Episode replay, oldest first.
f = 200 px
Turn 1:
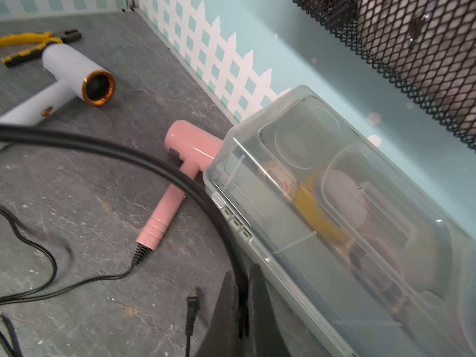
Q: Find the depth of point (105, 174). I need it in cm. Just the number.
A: 37.7
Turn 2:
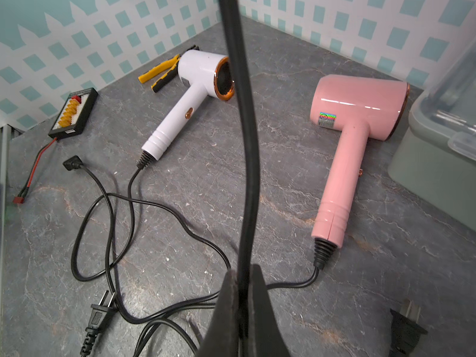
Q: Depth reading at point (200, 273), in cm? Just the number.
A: 25.8
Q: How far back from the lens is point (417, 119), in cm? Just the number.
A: 18.3
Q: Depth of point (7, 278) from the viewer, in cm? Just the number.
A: 30.3
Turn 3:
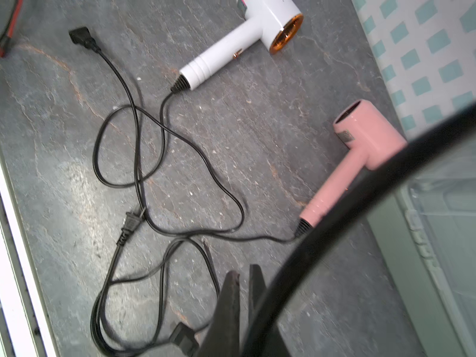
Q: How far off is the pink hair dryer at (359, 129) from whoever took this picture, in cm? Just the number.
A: 34.8
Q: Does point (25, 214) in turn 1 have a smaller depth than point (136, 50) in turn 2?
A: Yes.
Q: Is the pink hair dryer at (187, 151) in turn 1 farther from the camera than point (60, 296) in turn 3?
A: Yes.
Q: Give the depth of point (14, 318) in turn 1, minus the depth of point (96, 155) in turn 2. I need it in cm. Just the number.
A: -13.9
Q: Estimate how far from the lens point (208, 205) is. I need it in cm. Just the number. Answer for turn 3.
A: 33.1
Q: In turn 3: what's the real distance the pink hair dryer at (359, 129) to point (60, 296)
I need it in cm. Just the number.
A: 51.2
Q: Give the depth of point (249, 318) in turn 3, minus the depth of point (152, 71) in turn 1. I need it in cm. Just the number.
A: -46.1
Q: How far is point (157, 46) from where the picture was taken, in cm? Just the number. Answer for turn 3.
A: 33.8
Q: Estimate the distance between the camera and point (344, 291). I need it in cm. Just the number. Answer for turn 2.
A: 22.1
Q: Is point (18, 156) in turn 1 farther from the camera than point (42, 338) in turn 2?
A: Yes.
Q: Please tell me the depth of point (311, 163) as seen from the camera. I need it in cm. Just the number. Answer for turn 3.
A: 38.4
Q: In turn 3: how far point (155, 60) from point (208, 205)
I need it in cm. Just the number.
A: 24.5
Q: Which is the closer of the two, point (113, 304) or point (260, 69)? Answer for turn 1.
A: point (113, 304)
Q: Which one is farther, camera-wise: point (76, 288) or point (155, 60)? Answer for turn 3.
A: point (155, 60)
